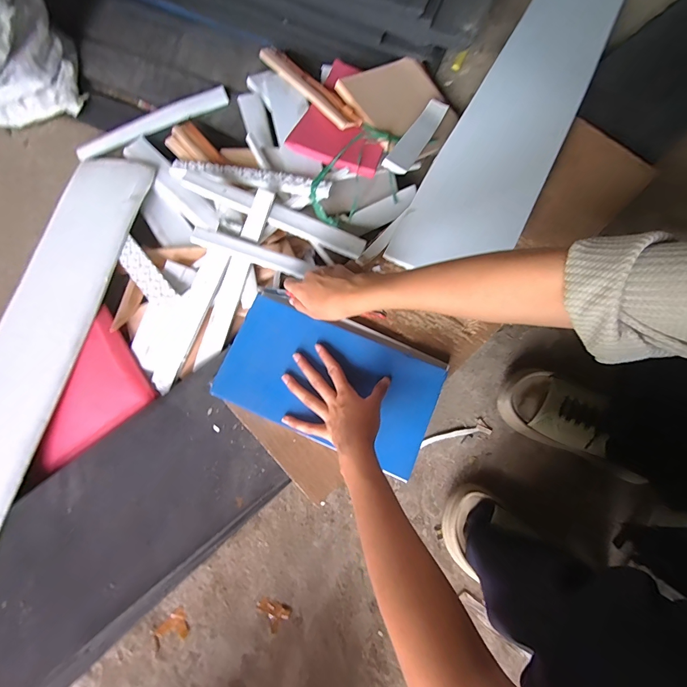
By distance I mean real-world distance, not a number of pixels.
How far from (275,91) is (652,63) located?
68.2cm

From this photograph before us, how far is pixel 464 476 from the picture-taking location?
0.542 meters

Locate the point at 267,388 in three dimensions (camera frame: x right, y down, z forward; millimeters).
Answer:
(-103, 61, 489)

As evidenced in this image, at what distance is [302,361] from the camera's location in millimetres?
478

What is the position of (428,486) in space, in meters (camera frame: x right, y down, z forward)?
(0.127, 0.214, 0.539)

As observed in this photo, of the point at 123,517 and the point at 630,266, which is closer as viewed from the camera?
the point at 630,266

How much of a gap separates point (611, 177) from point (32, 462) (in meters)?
0.957

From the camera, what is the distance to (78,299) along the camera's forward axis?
1.825 ft

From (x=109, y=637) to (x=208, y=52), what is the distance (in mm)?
935

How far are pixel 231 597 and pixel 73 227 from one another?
63.4 cm

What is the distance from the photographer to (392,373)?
0.477m

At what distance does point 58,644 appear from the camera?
43.8 cm

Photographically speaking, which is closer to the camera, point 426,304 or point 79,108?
point 426,304

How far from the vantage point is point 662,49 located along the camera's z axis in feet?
2.118

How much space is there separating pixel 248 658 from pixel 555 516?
1.566ft

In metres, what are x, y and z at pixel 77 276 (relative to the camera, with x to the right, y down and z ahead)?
(-0.422, -0.107, 0.571)

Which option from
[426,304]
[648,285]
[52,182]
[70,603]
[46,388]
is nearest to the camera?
[648,285]

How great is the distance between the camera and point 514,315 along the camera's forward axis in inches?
12.04

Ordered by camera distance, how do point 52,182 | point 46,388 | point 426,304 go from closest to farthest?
point 426,304
point 46,388
point 52,182

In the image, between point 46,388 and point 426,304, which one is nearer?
point 426,304

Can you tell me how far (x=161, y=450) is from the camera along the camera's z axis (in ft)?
1.641

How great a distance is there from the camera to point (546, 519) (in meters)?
0.534

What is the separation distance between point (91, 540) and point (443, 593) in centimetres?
45.4
